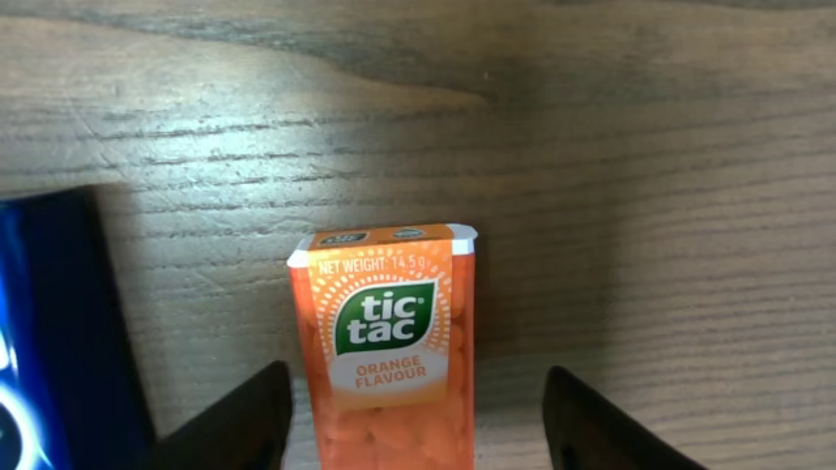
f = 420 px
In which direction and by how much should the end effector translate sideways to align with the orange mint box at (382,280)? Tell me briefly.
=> Best guess: 0.5 cm left.
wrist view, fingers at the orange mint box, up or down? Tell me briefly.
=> In the picture, up.
